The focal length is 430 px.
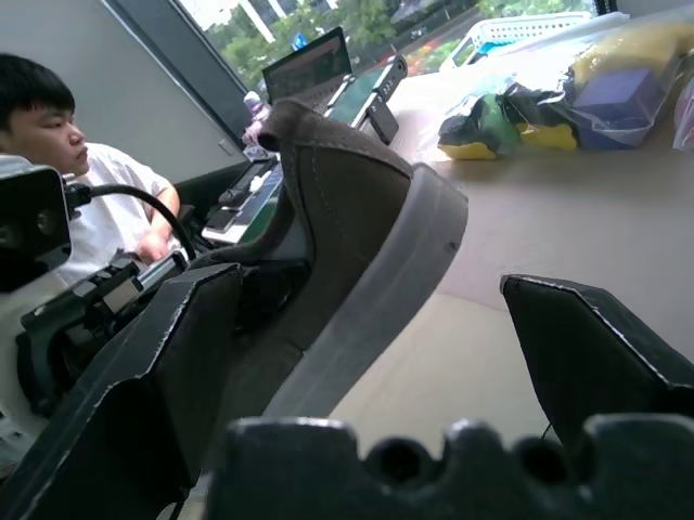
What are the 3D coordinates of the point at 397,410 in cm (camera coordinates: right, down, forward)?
(4.2, 11.9, 33.8)

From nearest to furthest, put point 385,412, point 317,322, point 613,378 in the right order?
point 613,378
point 317,322
point 385,412

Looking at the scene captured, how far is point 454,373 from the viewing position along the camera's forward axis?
1.086 feet

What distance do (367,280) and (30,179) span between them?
0.12 metres

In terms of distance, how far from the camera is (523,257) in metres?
0.37

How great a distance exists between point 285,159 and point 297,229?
0.072 ft

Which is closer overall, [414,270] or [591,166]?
[414,270]

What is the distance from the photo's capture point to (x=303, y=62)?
3.170 ft

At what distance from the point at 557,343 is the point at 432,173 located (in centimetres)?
6.6

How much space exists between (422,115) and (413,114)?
2.5 cm

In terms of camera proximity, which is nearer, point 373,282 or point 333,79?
point 373,282

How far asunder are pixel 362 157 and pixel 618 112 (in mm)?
337

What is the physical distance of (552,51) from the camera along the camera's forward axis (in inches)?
17.71

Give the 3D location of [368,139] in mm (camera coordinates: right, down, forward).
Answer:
(7, -35, 125)

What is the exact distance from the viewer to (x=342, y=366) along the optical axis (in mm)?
131

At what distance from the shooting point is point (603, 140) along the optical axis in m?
0.38

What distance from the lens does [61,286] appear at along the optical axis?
0.16 m

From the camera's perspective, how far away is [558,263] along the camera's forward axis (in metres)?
0.34

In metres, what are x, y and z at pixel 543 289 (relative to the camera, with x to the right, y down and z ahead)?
(0.040, 0.006, 0.085)

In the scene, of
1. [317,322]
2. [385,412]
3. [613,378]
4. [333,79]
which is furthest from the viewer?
[333,79]

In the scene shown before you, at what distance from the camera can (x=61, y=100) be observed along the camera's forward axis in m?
0.88

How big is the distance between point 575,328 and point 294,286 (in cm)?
8.0

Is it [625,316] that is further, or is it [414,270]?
[414,270]
